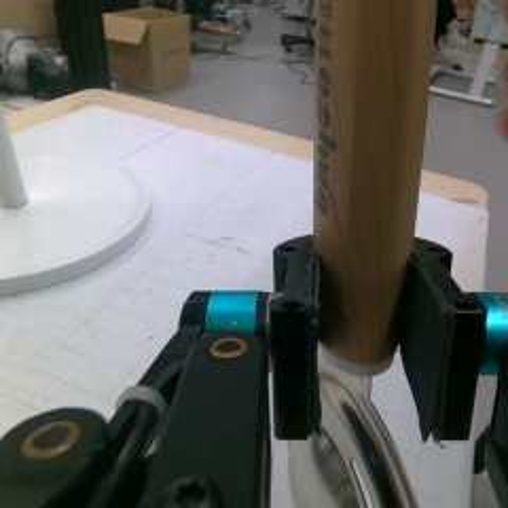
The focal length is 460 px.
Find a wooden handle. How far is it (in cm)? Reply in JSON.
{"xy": [373, 32], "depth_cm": 7.4}
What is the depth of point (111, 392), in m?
0.25
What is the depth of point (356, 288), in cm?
9.4
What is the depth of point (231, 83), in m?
2.83
